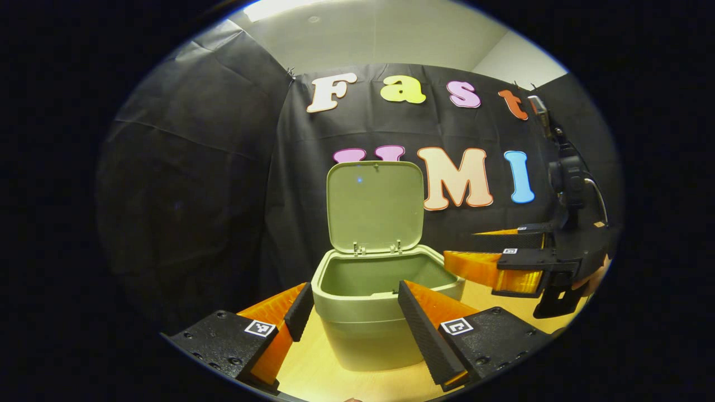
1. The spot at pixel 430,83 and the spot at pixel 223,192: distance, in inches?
42.9 in.
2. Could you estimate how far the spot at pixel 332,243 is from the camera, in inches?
14.1 in.
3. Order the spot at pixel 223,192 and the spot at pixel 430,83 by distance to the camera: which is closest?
The spot at pixel 223,192.
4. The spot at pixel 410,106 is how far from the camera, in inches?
27.5 in.
